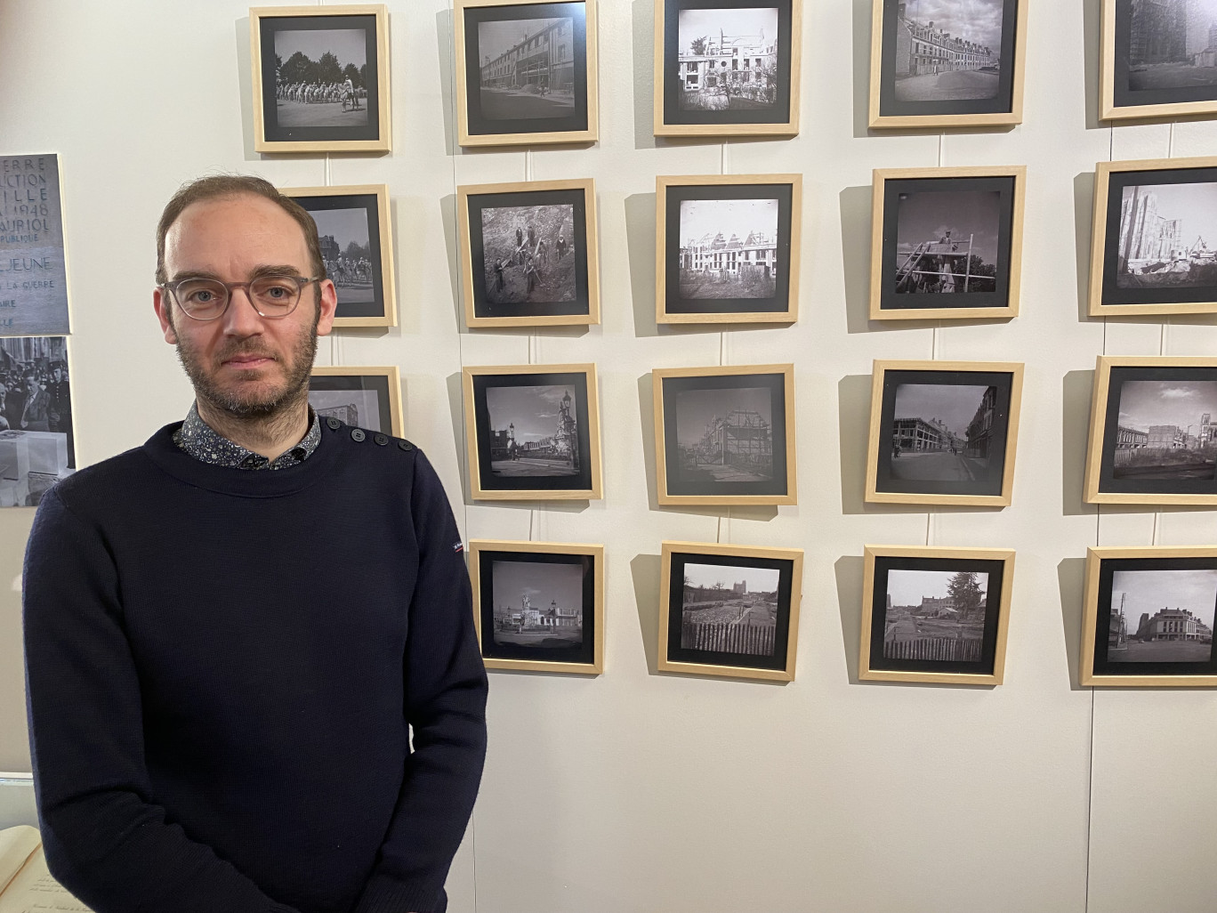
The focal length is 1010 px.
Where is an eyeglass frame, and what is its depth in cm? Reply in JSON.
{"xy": [245, 288], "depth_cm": 95.5}
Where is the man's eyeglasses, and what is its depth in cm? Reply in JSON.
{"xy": [221, 294], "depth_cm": 95.6}
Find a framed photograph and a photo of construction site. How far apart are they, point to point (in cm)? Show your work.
Framed photograph: pixel (943, 432), depth: about 124.4 cm
Photo of construction site: pixel (729, 609), depth: about 130.0 cm
Difference across the image: about 34.1 cm
Depth difference = 130.0 - 124.4 = 5.6 cm
Total distance = sqrt(difference across the image^2 + depth difference^2) = sqrt(34.1^2 + 5.6^2) = 34.6 cm
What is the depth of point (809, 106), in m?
1.24
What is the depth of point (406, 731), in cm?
106.5
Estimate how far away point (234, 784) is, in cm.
95.8
